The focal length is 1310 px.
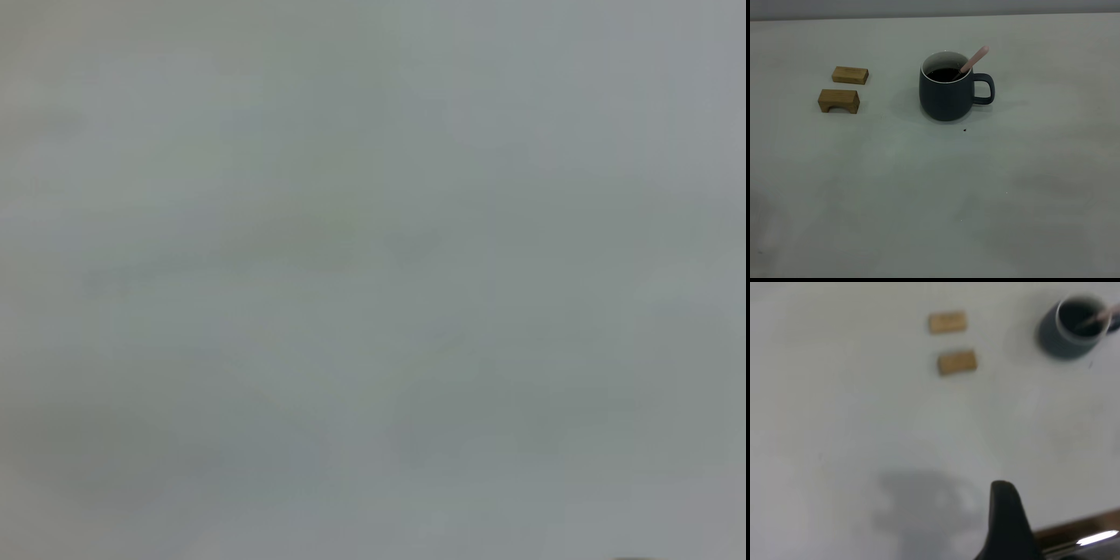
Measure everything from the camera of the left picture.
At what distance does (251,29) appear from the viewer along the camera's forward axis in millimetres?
604

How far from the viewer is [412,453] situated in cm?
49.9

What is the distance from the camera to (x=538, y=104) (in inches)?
23.00

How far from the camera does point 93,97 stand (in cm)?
58.3

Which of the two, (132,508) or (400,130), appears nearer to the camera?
(132,508)

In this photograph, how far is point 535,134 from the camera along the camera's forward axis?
1.889ft

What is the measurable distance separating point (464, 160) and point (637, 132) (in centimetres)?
7.7

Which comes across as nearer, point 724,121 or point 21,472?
point 21,472

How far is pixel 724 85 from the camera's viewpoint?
0.591 meters

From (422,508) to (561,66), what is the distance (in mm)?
222

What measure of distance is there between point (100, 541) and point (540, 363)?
182mm

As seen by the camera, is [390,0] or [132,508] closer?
[132,508]

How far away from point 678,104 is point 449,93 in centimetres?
10.1

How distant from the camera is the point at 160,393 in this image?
0.510 m

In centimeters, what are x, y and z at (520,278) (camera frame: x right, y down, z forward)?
(6.1, 0.0, 53.9)

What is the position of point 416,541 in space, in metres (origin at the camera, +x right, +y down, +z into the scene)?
(0.016, 0.096, 0.482)

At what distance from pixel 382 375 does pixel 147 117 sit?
0.536ft

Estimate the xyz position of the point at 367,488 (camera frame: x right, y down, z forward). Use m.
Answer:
(-0.002, 0.078, 0.492)

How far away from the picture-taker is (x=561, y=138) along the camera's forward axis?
575 millimetres

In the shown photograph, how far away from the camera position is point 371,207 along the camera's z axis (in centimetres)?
55.6

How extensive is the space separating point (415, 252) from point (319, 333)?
2.13 inches
